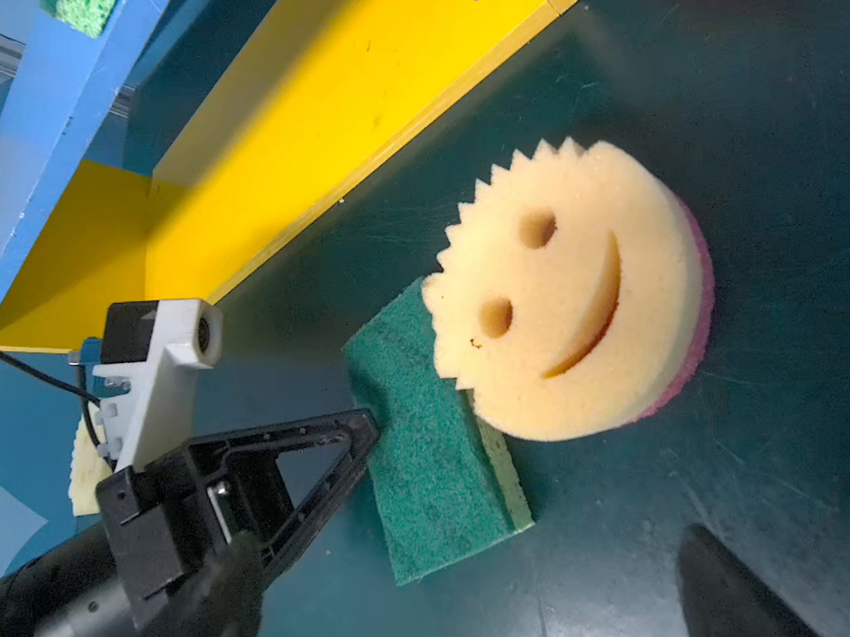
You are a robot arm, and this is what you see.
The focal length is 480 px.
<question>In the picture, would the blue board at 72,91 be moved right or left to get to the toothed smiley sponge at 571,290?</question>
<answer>Right</answer>
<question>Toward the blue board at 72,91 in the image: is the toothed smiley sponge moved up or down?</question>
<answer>Up</answer>
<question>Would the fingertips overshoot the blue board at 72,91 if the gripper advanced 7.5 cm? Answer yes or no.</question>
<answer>No</answer>
